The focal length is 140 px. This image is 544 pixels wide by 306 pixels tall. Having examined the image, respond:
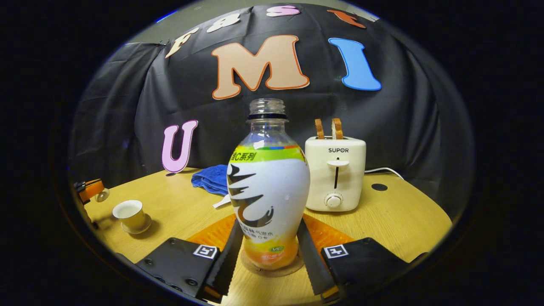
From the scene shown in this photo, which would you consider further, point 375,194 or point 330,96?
point 330,96

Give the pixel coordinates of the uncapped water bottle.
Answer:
(268, 187)

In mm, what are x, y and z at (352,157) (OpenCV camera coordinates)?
(145, 1, 214)

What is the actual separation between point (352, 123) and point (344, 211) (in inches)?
13.14

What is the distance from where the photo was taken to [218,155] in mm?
615

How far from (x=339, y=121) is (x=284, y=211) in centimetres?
29.7

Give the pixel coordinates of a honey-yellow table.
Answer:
[403, 221]

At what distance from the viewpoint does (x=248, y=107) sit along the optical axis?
51.1 cm

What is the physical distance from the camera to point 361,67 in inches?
12.50

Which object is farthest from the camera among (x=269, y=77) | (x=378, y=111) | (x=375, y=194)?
(x=269, y=77)

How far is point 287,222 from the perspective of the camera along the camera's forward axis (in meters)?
0.09

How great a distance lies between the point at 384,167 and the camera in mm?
399

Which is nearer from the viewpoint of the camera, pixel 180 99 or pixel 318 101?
pixel 318 101

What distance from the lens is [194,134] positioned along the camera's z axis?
2.042 feet

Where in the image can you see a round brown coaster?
(272,268)

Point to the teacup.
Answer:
(129, 213)

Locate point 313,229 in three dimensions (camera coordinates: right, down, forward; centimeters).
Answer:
(3.8, 7.4, 10.3)

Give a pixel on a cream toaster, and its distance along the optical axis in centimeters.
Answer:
[335,173], 23.3 centimeters

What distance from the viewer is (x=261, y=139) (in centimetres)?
9.0

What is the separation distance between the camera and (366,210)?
231 mm

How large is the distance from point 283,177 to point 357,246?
78mm

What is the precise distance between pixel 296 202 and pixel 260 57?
58.5 cm
